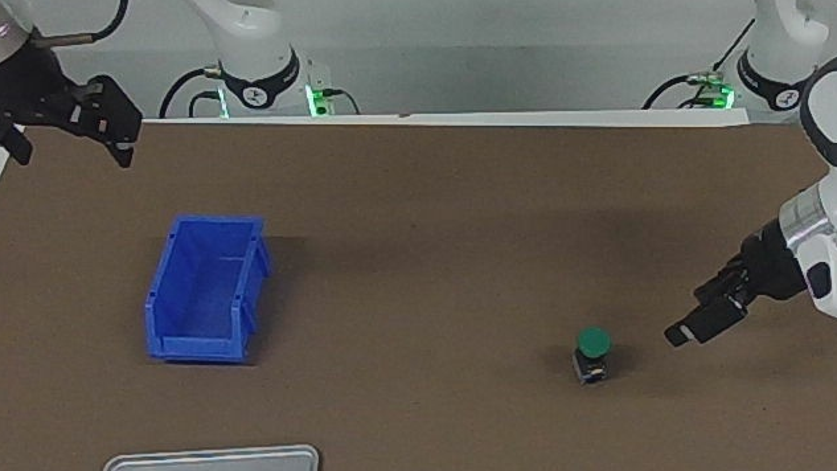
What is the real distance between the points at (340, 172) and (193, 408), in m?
0.400
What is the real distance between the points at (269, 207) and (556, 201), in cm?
40.4
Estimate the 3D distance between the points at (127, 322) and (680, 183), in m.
0.769
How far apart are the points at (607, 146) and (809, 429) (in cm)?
50.7
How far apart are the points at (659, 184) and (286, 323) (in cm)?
55.6
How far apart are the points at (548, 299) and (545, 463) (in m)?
0.228
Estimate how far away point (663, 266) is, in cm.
109.2
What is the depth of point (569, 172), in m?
1.190
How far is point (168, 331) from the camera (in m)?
0.981
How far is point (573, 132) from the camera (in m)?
1.241
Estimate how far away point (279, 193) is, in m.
1.159
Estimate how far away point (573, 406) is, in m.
0.971
